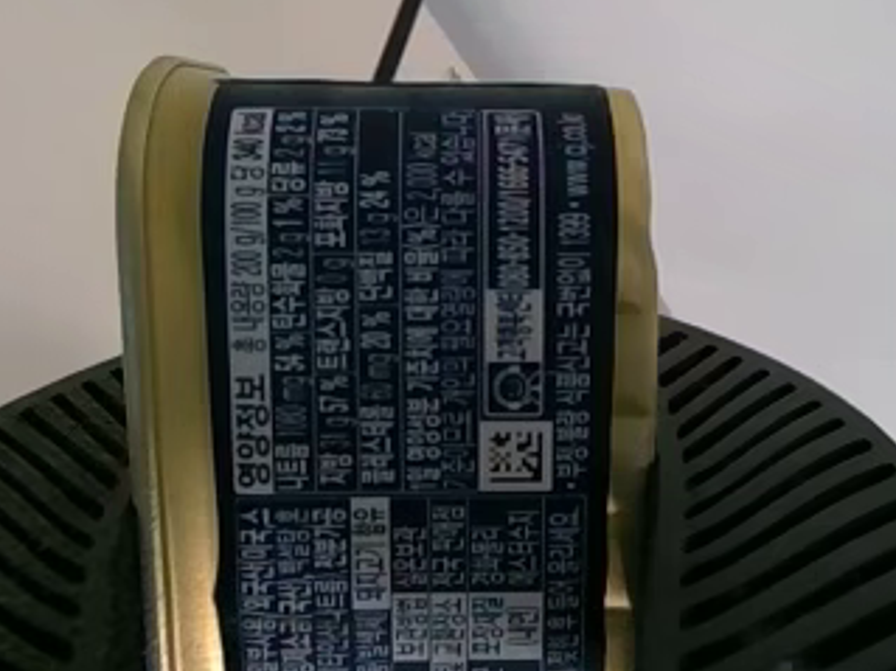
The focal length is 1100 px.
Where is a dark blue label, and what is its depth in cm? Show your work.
Location: (408, 251)
Opposite edges: (220, 501), (605, 501)
Span in pixels = 605 - 220 = 385 px
True span ≈ 3.5 cm
Depth = focal length × true span / span in pixels = 1100 × 3.5 / 385 = 10.0 cm
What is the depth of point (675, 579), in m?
0.089
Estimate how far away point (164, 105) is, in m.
0.097
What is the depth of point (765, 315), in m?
1.209
